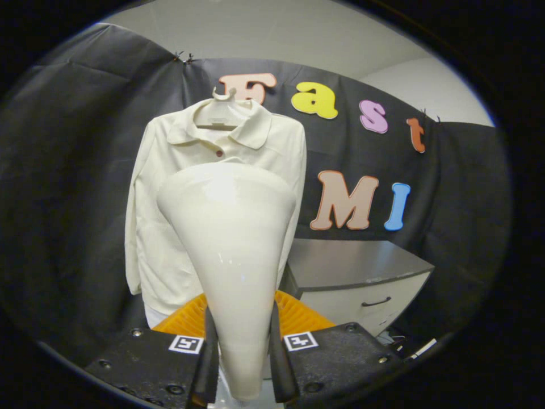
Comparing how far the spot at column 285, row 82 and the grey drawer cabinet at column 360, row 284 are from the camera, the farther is the spot at column 285, row 82.
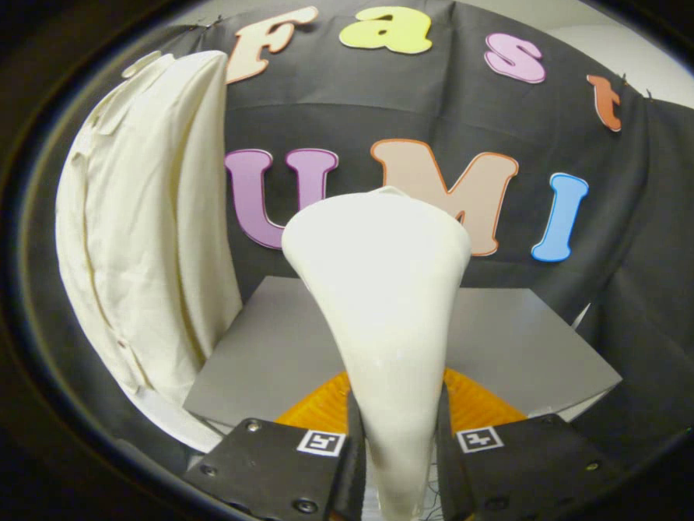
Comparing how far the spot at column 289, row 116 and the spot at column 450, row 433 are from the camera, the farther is the spot at column 289, row 116.
